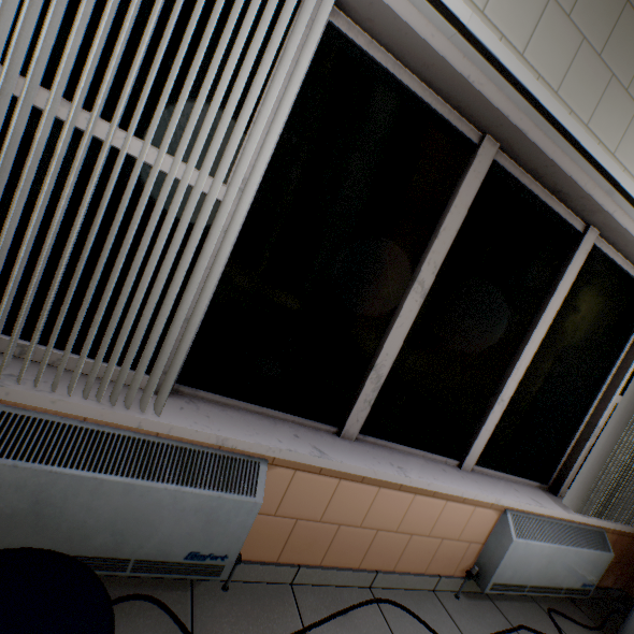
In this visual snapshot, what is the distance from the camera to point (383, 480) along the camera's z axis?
176cm

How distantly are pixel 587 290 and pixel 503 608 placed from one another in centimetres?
213

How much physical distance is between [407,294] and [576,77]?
120 cm

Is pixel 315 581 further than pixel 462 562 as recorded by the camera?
No

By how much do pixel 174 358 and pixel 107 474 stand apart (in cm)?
45

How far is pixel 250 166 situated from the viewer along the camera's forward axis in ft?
4.20

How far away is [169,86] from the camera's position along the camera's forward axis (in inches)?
37.4

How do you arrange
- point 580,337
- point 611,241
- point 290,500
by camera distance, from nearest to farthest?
1. point 290,500
2. point 611,241
3. point 580,337

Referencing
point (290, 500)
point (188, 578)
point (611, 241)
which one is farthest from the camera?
point (611, 241)

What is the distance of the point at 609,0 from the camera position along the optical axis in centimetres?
154

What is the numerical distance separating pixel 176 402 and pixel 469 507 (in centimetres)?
181

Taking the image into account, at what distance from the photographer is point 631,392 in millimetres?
2195

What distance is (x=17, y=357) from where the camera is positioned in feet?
3.88

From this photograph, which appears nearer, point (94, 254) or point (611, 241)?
point (94, 254)

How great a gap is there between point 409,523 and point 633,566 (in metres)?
2.73

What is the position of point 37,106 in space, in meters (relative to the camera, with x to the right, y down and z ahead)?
(-0.85, -0.64, 1.05)

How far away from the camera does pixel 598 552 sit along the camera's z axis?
2429 mm

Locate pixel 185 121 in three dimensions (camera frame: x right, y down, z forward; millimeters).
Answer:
(-476, -701, 1250)

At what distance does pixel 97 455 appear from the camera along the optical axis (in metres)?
1.15

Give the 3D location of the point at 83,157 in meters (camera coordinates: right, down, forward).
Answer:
(-0.68, -0.46, 0.99)

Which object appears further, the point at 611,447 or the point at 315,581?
the point at 611,447

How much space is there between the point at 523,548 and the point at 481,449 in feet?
2.06

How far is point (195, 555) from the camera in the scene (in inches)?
51.7
